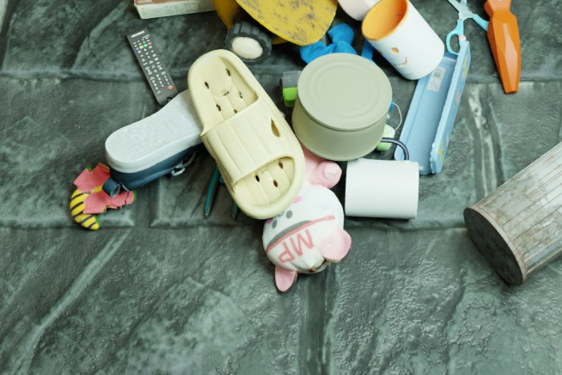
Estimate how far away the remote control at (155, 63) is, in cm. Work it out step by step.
Opposite edges: (135, 32), (169, 100)
Real size across the view ≈ 11.7 cm
Size in pixels = √((169 - 135)² + (100 - 32)²) = 76 px
Focal length ≈ 790 px
Distance from the camera = focal length × real size / size in pixels = 790 × 11.7 / 76 = 121.6 cm
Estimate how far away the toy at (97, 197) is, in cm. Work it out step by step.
Opposite edges: (110, 172), (69, 214)
Real size across the view ≈ 8.2 cm
Size in pixels = √((110 - 69)² + (214 - 172)²) = 59 px
Distance from the camera = focal length × real size / size in pixels = 790 × 8.2 / 59 = 109.8 cm
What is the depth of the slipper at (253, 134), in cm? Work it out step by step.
Opposite edges: (203, 54), (285, 209)
Real size across the view ≈ 23.3 cm
Size in pixels = √((285 - 203)² + (209 - 54)²) = 175 px
Distance from the camera = focal length × real size / size in pixels = 790 × 23.3 / 175 = 105.2 cm
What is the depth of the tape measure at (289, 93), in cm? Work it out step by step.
Opposite edges: (294, 70), (288, 111)
Real size across the view ≈ 6.2 cm
Size in pixels = √((294 - 288)² + (111 - 70)²) = 41 px
Distance from the camera = focal length × real size / size in pixels = 790 × 6.2 / 41 = 119.5 cm
